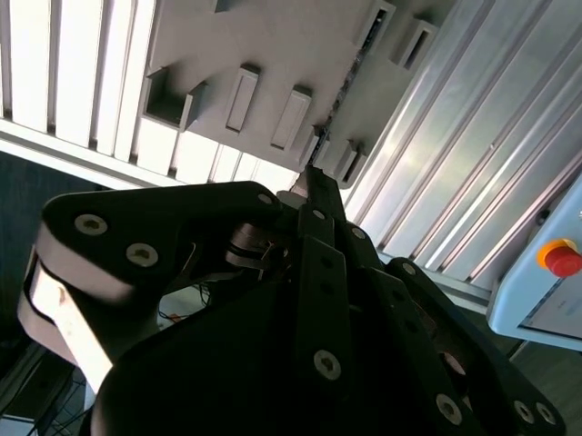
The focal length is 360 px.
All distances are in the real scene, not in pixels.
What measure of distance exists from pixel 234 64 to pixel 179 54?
4.6cm

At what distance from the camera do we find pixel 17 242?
1.471 metres

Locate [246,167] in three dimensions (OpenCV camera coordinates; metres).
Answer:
(-0.043, -0.047, 0.358)

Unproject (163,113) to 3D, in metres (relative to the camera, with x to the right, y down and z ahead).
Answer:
(-0.106, -0.085, 0.299)

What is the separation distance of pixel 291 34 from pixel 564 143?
26.8 cm

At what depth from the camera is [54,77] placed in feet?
1.039

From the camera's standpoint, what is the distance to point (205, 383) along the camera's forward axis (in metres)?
0.062

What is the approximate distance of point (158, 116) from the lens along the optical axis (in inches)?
11.46

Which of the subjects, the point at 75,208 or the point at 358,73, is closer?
the point at 75,208

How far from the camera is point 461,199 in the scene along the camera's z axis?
1.202 ft

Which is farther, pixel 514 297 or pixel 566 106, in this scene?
pixel 514 297

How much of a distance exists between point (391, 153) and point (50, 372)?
212.1cm

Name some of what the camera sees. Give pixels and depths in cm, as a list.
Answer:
- fixture (273, 45): 29.0 cm
- ram (351, 73): 29.6 cm

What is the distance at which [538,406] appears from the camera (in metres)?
0.087

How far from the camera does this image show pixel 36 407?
1.674 meters

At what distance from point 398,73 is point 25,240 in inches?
65.71

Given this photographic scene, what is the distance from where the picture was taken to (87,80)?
31.7cm

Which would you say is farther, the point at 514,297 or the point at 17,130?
the point at 514,297
